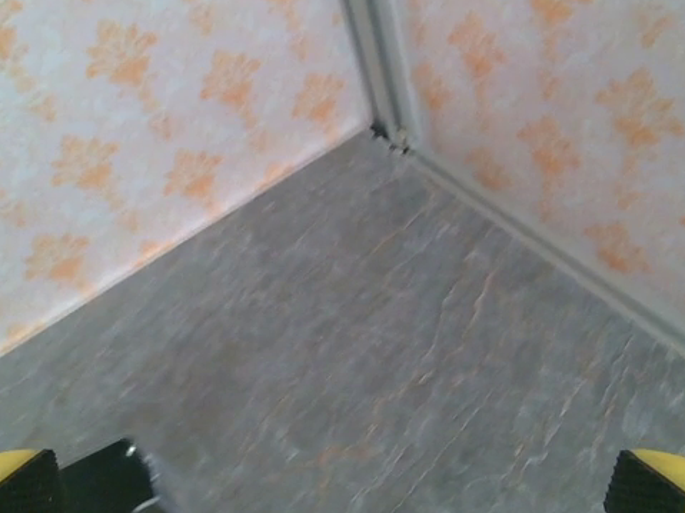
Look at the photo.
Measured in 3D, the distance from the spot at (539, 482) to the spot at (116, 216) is 400 mm.
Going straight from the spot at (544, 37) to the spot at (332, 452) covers 297 mm.
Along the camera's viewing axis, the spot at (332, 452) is 346 mm out.
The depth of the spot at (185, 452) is 372 mm.
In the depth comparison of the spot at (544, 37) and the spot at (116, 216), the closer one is the spot at (544, 37).
